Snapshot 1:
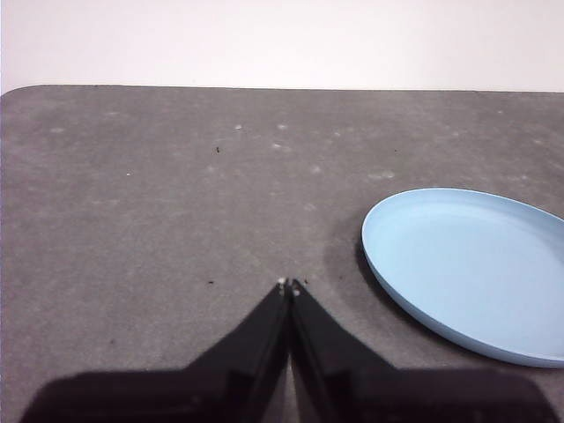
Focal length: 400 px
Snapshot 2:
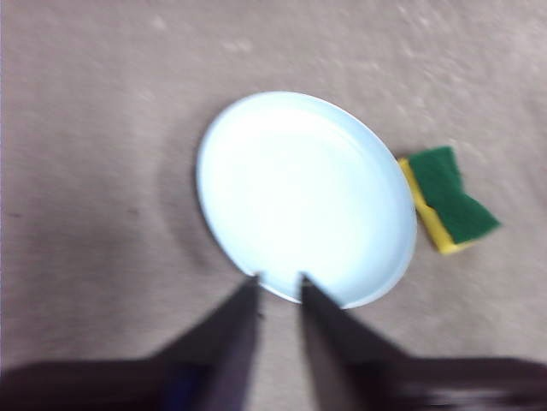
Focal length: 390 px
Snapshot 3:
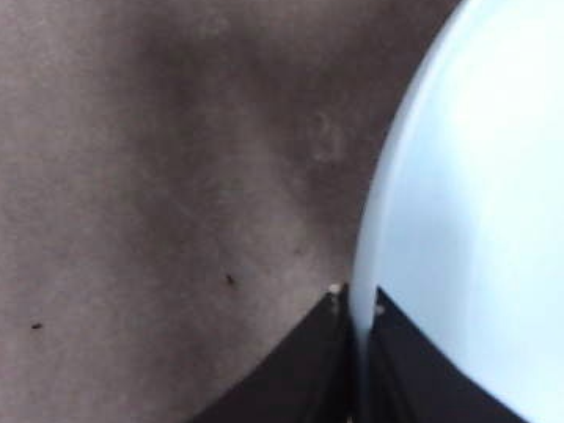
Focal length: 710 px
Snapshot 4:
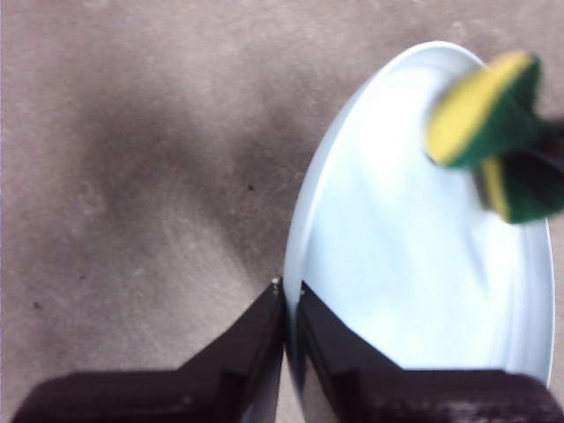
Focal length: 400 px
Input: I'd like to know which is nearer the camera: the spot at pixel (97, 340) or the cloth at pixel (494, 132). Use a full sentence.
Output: Depth-wise, of the spot at pixel (97, 340) and the cloth at pixel (494, 132), the nearer is the cloth at pixel (494, 132).
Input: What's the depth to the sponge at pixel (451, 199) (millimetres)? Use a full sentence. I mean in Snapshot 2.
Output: The distance between the camera and the sponge at pixel (451, 199) comes out to 381 millimetres.
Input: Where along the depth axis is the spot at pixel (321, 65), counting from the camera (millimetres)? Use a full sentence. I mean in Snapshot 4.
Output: The spot at pixel (321, 65) lies at roughly 311 millimetres from the camera.
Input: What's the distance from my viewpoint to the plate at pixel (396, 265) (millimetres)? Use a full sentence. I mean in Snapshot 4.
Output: The plate at pixel (396, 265) has a depth from the camera of 171 millimetres.
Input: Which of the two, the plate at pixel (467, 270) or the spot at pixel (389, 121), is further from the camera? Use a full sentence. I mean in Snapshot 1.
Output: Out of the plate at pixel (467, 270) and the spot at pixel (389, 121), the one further from the camera is the spot at pixel (389, 121).
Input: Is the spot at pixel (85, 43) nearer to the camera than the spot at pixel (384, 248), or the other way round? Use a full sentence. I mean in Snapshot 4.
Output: Of the spot at pixel (384, 248) and the spot at pixel (85, 43), the camera is closer to the spot at pixel (384, 248).
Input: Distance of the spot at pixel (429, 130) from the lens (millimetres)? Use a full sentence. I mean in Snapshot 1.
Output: The estimated depth of the spot at pixel (429, 130) from the camera is 608 millimetres.
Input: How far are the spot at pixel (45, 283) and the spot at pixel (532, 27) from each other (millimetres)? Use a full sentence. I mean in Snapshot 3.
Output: The distance separating the spot at pixel (45, 283) and the spot at pixel (532, 27) is roughly 212 millimetres.
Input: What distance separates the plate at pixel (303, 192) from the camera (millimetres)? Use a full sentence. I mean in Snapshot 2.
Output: The range from the camera to the plate at pixel (303, 192) is 350 millimetres.
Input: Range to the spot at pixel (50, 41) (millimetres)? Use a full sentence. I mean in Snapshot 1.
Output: The image puts the spot at pixel (50, 41) at a depth of 667 millimetres.
